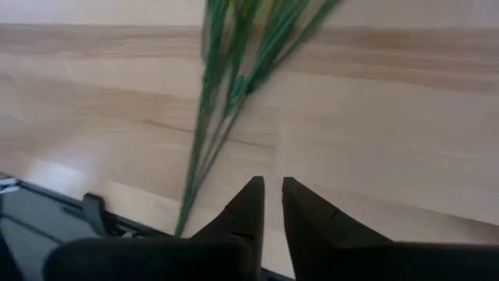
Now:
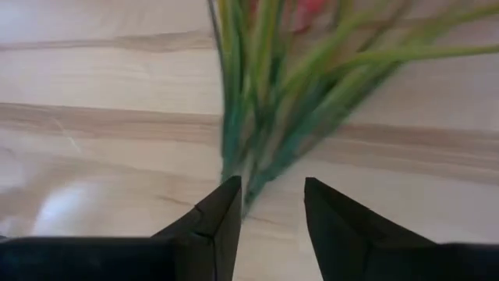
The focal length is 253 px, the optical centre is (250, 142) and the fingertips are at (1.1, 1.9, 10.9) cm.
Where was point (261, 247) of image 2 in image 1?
[241, 170]
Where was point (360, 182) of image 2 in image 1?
[337, 93]
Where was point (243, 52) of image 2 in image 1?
out of view
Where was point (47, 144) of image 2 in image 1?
[44, 68]
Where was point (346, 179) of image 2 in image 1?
[324, 90]
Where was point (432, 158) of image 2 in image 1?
[407, 63]
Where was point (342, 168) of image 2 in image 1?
[320, 77]
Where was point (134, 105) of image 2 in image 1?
[123, 19]
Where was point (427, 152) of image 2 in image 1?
[403, 56]
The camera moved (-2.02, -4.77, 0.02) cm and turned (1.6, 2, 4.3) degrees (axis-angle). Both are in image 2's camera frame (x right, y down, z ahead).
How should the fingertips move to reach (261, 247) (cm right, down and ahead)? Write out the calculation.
Same point in image 1: (241, 170)
Lens distortion: small
Corrected for the turn = (241, 170) rotated by (-1.6, -2, -4.3) degrees = (235, 178)
Parallax in y = 178 - 247 = -69 px
Pixels from centre = 178 - 142 = 36 px
Depth = (focal length * move down - pixels from centre * move ahead) / parallax = (253 * (-4.77) - 36 * 0.02) / (-69) = (-1206.81 - 0.72) / (-69) = -1207.53 / (-69) = 17.5 cm
Right of the camera = (x - centre x) * depth / focal length = (261 - 250) * 17.5 / 253 = 0.8 cm
Down from the camera = (y - centre y) * depth / focal length = (247 - 142) * 17.5 / 253 = 7.3 cm
Offset = (right, down, depth) - fingertips = (0.8, 7.3, 17.5) - (1.1, 1.9, 10.9) = (-0.3, 5.4, 6.6) cm
Would the fingertips close on that exact spot? no
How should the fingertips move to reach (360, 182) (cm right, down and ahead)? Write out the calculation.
Same point in image 1: (337, 93)
Lens distortion: small
Corrected for the turn = (337, 93) rotated by (-1.6, -2, -4.3) degrees = (323, 95)
Parallax in y = 95 - 182 = -87 px
Pixels from centre = 95 - 142 = -47 px
Depth = (focal length * move down - pixels from centre * move ahead) / parallax = (253 * (-4.77) - (-47) * 0.02) / (-87) = (-1206.81 - (-0.94)) / (-87) = -1205.87 / (-87) = 13.9 cm
Right of the camera = (x - centre x) * depth / focal length = (360 - 250) * 13.9 / 253 = 6.0 cm
Down from the camera = (y - centre y) * depth / focal length = (182 - 142) * 13.9 / 253 = 2.2 cm
Offset = (right, down, depth) - fingertips = (6.0, 2.2, 13.9) - (1.1, 1.9, 10.9) = (4.9, 0.3, 3.0) cm
Would the fingertips close on that exact spot? no
